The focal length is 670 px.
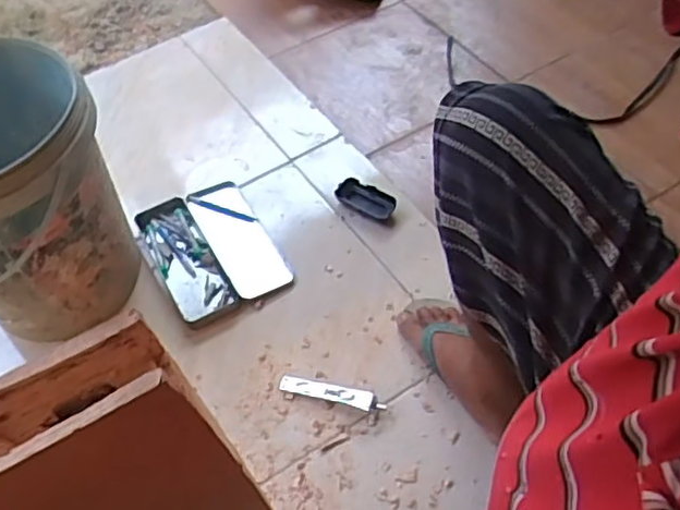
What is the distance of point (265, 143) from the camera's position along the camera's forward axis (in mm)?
1307

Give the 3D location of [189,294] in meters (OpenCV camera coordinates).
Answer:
(-0.248, 0.065, 1.095)

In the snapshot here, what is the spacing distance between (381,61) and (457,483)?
953 millimetres

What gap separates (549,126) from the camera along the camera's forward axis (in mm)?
583

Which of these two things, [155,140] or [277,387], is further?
[155,140]

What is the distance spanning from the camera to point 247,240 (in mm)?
1158

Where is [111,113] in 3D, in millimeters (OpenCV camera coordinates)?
(-470, -291, 1371)

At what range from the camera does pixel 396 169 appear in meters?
1.292

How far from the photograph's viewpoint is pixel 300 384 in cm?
98.8

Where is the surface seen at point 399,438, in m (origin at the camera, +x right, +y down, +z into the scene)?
(0.083, 0.258, 0.947)

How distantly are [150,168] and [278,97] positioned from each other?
30.0cm

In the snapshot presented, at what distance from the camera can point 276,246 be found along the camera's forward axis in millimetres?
1142

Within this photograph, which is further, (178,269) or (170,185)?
(170,185)

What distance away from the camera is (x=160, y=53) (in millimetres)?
1505

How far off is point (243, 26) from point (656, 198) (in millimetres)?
973

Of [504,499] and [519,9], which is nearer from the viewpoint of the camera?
[504,499]

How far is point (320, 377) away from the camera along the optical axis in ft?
3.290

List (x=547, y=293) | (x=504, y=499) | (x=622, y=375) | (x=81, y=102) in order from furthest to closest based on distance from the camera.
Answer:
(x=81, y=102), (x=547, y=293), (x=504, y=499), (x=622, y=375)

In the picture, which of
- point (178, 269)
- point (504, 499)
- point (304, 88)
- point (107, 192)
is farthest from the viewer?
point (304, 88)

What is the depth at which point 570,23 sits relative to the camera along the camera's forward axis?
150.0cm

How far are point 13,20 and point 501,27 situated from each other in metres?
1.142

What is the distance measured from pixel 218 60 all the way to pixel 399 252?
2.161 feet

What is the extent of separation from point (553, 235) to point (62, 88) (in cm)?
74.8
